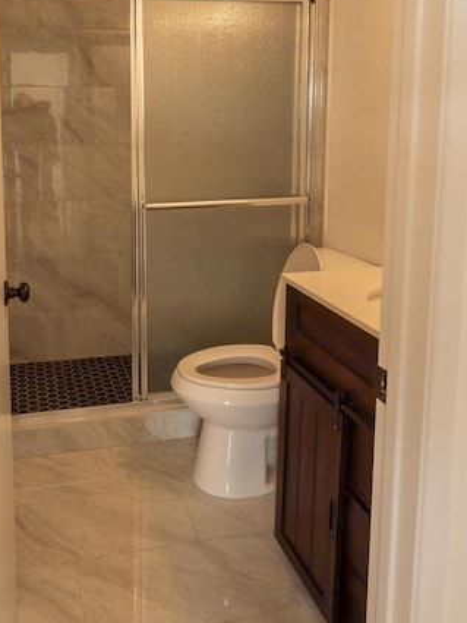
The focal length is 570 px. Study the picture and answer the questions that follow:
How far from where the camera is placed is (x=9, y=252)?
2.99 m

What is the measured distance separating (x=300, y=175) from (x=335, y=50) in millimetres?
563

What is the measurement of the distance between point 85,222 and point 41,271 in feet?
1.23

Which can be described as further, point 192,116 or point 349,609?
point 192,116

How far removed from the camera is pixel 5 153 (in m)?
2.83

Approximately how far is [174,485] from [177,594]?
1.74ft

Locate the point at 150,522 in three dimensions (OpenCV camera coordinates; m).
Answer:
(-0.31, 0.72, 2.14)

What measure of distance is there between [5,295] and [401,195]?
0.90 meters

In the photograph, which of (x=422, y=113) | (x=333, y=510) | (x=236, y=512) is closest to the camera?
(x=422, y=113)

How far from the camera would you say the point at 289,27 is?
2.44m

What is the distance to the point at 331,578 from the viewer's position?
172cm

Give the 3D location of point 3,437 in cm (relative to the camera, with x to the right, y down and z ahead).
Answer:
(-55, 29, 135)

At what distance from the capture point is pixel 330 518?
1.69 m

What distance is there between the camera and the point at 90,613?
175 centimetres

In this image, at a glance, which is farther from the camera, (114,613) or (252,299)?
(252,299)

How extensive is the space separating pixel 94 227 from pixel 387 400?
2442 mm

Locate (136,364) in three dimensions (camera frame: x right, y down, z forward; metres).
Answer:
(-0.45, 0.23, 2.64)

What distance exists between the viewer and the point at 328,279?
1.76 metres

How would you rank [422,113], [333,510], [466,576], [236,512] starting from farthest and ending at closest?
[236,512], [333,510], [466,576], [422,113]

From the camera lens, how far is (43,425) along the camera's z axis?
245 cm

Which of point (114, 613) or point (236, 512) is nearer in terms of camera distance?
point (114, 613)

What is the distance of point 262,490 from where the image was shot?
2.34 metres

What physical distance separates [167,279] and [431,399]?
1.75m
